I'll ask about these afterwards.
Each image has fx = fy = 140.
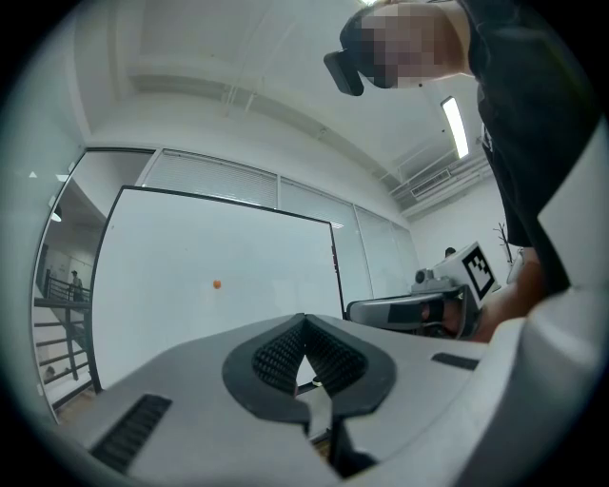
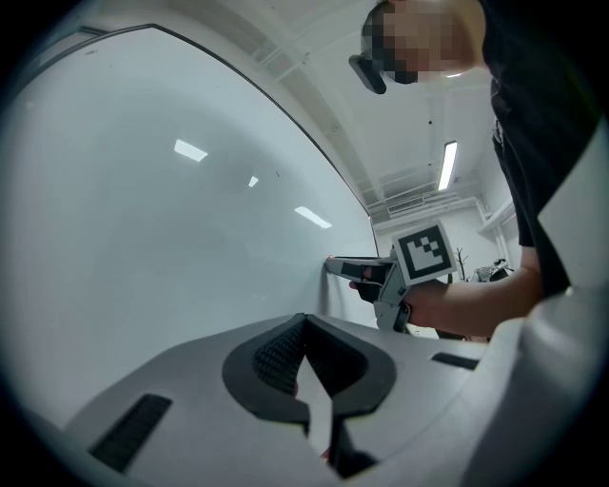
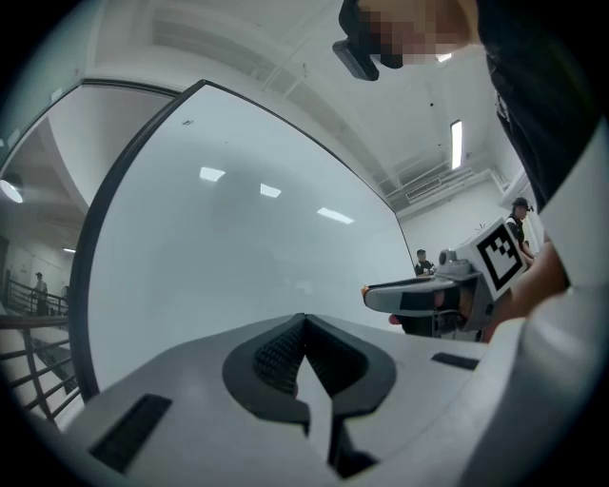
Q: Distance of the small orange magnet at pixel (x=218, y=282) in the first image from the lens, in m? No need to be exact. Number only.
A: 0.5
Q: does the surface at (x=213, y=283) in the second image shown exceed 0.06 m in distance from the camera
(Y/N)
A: Y
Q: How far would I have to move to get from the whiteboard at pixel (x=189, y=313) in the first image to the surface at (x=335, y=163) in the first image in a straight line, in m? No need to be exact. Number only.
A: 2.4
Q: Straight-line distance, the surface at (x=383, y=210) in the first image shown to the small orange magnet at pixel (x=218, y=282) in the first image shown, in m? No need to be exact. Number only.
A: 2.7
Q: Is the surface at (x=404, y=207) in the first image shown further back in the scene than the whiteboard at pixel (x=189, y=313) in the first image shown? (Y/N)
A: Y
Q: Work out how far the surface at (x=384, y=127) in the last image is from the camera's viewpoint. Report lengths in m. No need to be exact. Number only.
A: 1.7
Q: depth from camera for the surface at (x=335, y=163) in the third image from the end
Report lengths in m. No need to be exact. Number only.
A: 2.0
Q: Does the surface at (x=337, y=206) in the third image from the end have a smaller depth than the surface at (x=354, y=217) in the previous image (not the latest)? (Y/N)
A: N
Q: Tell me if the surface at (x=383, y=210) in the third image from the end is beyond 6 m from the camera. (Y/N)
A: N
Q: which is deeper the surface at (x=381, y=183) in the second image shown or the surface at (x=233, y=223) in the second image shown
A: surface at (x=381, y=183) in the second image shown
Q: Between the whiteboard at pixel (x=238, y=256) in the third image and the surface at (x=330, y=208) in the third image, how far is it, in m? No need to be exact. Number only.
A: 0.2
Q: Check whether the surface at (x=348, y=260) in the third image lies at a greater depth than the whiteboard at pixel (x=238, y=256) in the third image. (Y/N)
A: Y
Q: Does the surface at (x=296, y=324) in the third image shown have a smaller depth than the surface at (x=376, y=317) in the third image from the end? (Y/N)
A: Y
